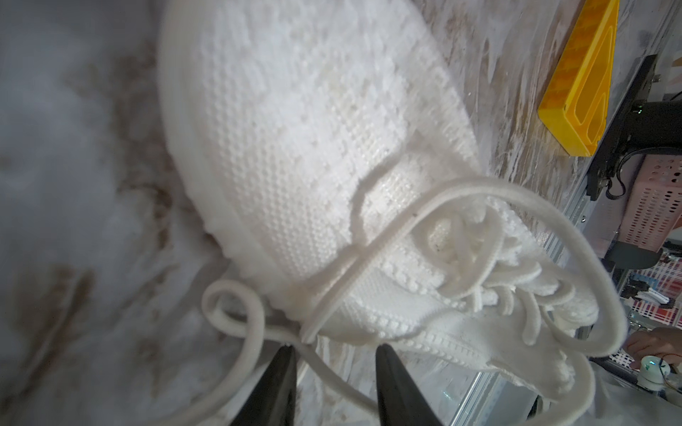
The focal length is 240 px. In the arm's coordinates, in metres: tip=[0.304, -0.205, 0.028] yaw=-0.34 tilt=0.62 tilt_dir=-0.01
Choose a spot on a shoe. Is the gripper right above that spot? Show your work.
Shoe: at (323, 148)
Going straight down, the gripper lands at: (317, 333)
Error right in the image ≈ -0.016 m (measured in the arm's xy plane; from this camera angle, the point appears right of the landing spot)
Error up in the image ≈ 0.075 m
Image right, in the arm's axes = (cos(yaw), sin(yaw)) = (cos(-0.34), sin(-0.34)) = (0.943, -0.333)
Image up, in the arm's axes = (-sin(yaw), cos(yaw)) = (0.333, 0.943)
Move = error right * image right + error up * image up = -0.016 * (0.943, -0.333) + 0.075 * (0.333, 0.943) = (0.010, 0.076) m
Goal = tip + move = (0.304, -0.205) + (0.010, 0.076) = (0.314, -0.129) m
Distance to move = sqrt(0.010^2 + 0.076^2) = 0.077 m
Lined up (within 0.02 m)? 0.077 >= 0.02, so no
